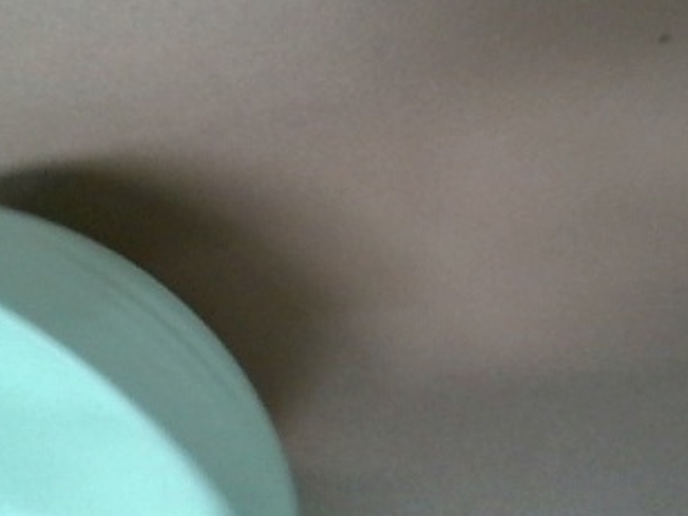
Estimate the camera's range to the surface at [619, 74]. 13.4 centimetres
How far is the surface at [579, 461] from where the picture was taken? 16.7 centimetres
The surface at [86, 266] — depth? 13.4 centimetres
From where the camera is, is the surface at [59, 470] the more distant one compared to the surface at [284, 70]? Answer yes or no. yes
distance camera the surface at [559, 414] 16.4 centimetres
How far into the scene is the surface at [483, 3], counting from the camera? 13.4 centimetres
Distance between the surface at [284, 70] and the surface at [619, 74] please 5.4 centimetres
